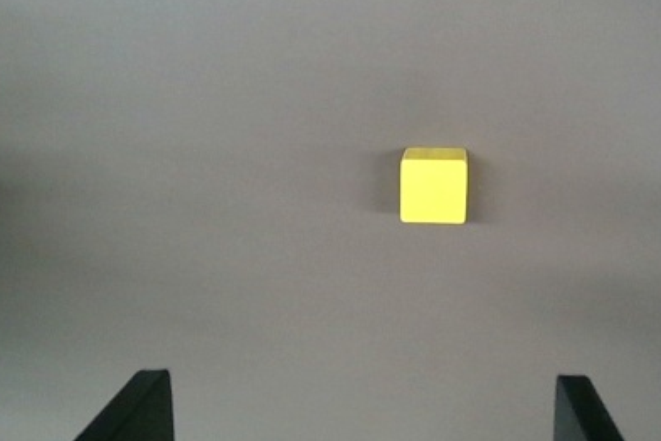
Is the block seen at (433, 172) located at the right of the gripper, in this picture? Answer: yes
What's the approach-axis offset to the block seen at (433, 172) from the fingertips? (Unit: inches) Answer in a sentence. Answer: In the pointing direction, the distance still to close between the jaws and the block seen at (433, 172) is 12.6 inches.
